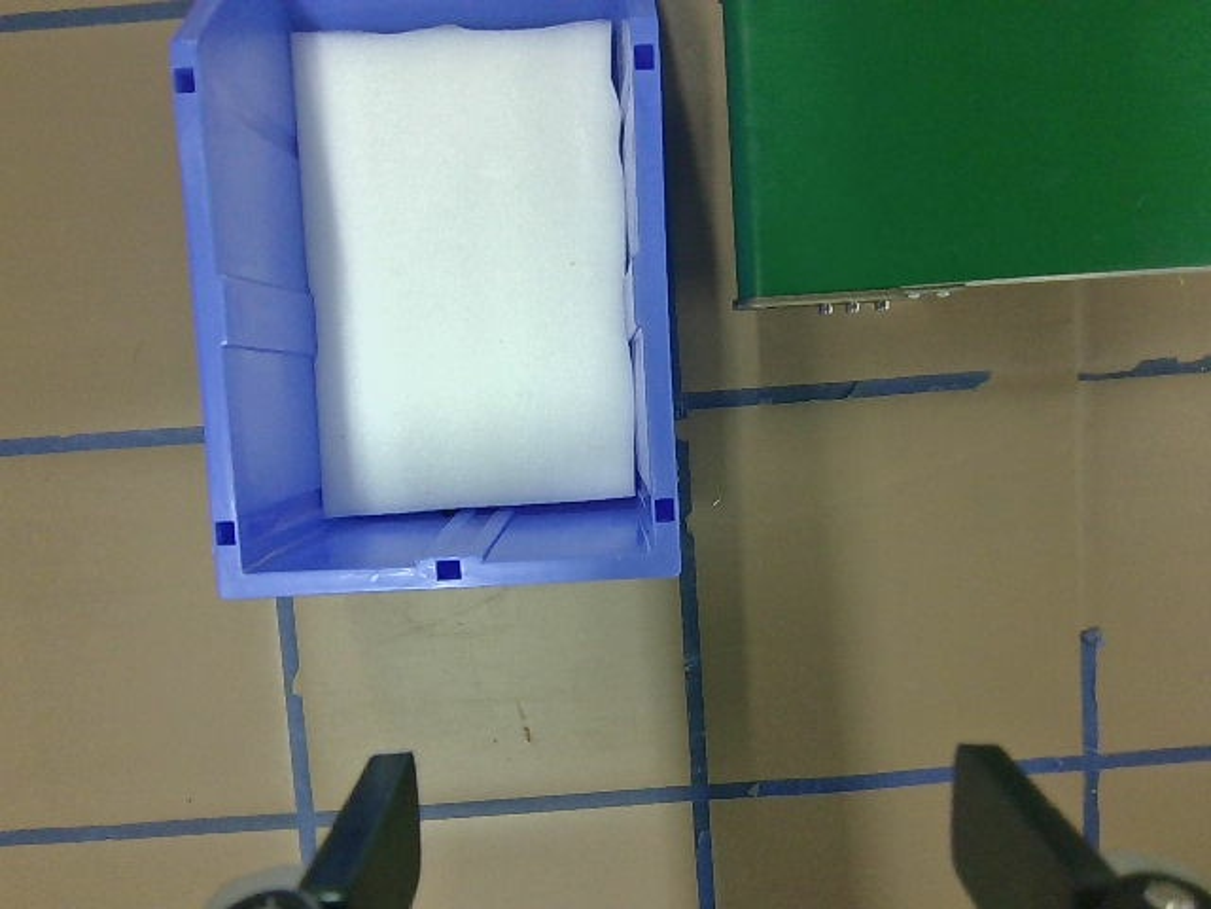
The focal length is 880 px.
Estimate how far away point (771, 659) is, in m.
0.531
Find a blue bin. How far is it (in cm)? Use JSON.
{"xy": [279, 548], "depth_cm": 42.0}
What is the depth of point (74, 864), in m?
0.545
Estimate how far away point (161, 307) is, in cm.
51.1
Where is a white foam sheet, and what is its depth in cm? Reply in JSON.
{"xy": [464, 218], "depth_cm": 47.2}
